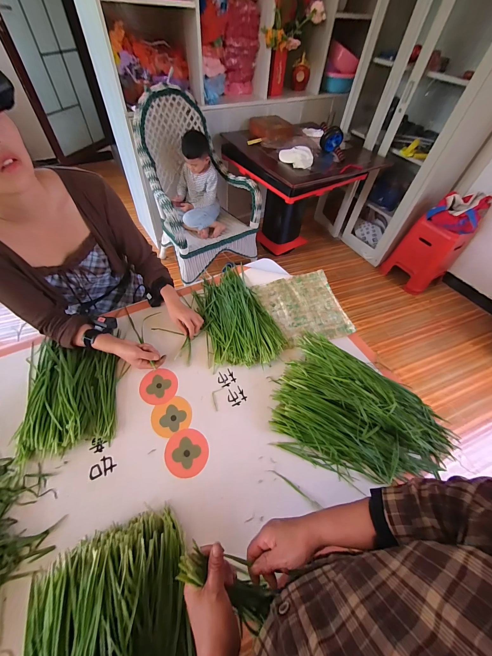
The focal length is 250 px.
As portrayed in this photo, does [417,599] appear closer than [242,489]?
Yes

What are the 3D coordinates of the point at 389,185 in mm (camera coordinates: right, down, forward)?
(1134, -1129, 1989)

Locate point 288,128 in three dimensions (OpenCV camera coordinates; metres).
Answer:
(0.272, -1.291, 1.629)

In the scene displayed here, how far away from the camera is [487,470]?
1294 mm

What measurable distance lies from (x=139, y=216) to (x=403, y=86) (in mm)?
1896

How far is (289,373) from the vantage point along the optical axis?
2.118 feet

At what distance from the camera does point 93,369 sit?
645 mm

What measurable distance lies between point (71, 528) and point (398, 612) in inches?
21.62

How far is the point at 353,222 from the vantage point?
6.644 feet

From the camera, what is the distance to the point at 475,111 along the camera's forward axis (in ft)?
4.209

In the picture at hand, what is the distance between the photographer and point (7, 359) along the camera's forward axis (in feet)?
2.158

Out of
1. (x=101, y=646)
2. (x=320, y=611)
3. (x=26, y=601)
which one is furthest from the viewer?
(x=26, y=601)

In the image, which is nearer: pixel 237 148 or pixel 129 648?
pixel 129 648

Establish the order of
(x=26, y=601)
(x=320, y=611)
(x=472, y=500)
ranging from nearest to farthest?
1. (x=320, y=611)
2. (x=472, y=500)
3. (x=26, y=601)

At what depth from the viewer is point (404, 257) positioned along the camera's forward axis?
71.24 inches

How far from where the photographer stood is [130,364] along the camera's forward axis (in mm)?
660

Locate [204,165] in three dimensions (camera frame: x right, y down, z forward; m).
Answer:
(-0.245, -0.954, 1.481)

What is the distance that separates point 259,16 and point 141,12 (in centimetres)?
66.1

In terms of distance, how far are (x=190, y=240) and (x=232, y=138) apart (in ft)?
2.621

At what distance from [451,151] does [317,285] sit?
1376 mm

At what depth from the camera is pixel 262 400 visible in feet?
2.108

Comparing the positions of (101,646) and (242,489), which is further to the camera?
(242,489)

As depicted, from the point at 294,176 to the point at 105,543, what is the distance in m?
1.641
